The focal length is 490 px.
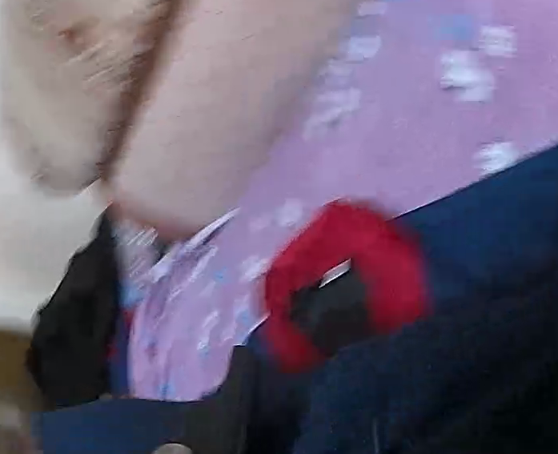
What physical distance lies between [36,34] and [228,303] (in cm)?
39.7

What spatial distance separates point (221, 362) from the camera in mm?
547

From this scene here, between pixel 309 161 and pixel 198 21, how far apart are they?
0.596 ft

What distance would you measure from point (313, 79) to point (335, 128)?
97 mm

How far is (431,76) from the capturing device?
0.30 metres

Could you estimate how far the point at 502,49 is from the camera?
0.24 metres

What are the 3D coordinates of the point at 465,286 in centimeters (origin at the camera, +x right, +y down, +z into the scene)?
(8.9, 2.8, 22.4)

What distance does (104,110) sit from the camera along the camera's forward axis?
0.53m

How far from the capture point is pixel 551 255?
0.18 metres

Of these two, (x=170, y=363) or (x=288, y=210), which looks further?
(x=170, y=363)

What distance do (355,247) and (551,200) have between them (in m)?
0.15

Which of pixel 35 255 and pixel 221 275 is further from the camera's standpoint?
pixel 35 255

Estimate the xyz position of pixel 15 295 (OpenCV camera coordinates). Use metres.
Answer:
(-0.798, 0.202, 1.331)

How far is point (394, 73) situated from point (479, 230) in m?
0.16

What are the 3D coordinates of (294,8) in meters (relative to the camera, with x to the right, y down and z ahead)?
(0.013, -0.209, 0.439)

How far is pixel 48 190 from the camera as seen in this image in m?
0.63

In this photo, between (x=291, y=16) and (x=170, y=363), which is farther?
(x=170, y=363)

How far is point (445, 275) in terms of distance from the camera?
0.23 meters

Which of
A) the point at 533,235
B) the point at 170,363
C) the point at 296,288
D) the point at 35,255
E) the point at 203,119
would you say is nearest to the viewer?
the point at 533,235

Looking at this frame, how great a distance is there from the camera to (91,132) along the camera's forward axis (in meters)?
0.56

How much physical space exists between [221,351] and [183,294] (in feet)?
0.59

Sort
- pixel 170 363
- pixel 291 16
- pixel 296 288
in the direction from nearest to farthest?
pixel 296 288 → pixel 291 16 → pixel 170 363

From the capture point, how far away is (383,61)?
35.3 cm
